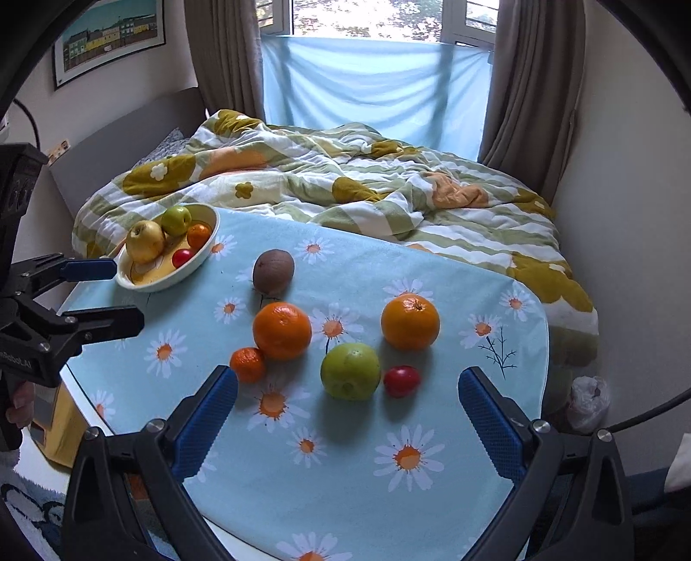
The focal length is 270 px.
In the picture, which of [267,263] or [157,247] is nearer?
[267,263]

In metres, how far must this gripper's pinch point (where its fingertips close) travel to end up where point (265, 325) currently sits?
0.132

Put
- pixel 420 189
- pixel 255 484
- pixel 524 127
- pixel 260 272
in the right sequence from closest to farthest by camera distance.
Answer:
pixel 255 484 → pixel 260 272 → pixel 420 189 → pixel 524 127

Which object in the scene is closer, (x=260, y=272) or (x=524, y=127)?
(x=260, y=272)

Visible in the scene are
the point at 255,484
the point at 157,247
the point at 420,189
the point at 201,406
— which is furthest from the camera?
the point at 420,189

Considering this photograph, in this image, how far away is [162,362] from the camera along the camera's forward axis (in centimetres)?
25.0

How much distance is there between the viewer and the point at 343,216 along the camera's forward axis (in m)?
0.596

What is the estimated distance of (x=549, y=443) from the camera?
0.053 metres

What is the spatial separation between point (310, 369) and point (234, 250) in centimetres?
22.4

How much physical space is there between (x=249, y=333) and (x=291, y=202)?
1.907ft

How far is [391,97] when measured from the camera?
1.144 metres

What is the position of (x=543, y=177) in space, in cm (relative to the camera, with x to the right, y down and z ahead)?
(100.7, -60.2, 97.6)

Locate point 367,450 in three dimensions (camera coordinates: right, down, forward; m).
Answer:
(0.019, 0.137, 0.205)

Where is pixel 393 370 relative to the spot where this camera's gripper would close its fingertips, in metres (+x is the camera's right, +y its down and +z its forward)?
(0.042, 0.032, 0.105)

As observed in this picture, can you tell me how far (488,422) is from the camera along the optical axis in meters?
0.079

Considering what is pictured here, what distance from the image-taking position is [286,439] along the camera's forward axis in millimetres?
210

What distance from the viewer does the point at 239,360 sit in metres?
0.228

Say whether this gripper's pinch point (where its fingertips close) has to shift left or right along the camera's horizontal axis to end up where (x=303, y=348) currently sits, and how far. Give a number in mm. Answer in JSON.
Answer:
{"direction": "left", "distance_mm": 41}

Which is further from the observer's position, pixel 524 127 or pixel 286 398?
pixel 524 127

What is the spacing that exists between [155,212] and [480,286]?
0.993 meters

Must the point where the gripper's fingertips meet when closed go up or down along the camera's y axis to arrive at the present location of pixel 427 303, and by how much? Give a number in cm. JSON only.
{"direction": "up", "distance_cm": 2.8}

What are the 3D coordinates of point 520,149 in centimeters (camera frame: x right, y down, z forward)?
(86.2, -72.2, 95.4)

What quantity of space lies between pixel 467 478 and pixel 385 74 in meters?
1.616

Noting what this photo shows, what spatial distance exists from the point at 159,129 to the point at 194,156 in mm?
649

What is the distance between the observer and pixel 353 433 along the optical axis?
0.216m

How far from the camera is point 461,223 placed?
734 mm

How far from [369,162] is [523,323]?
0.919m
